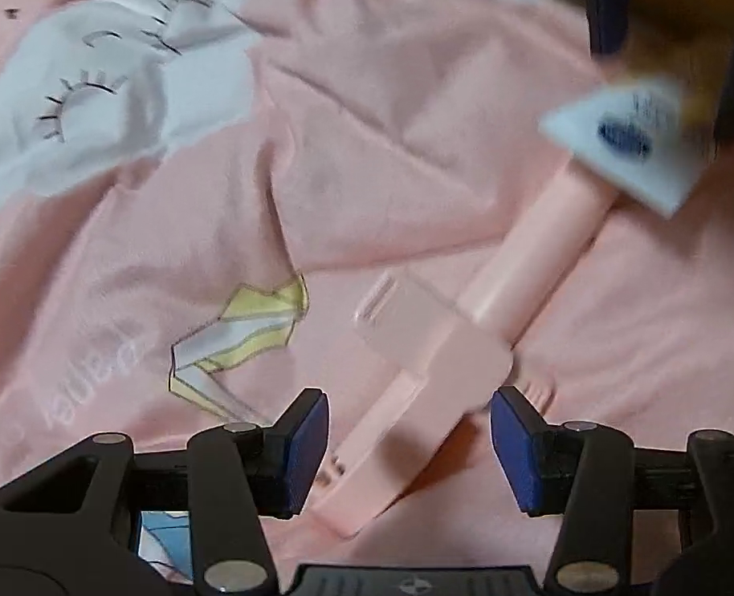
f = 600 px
Check whether the distance from the camera to the pink selfie stick at (451,346) is below 30 cm. Yes or no? Yes.
How far away from the viewer does the point at (624,538) sit? I need it in centimeters. Its depth is about 6.7 cm.
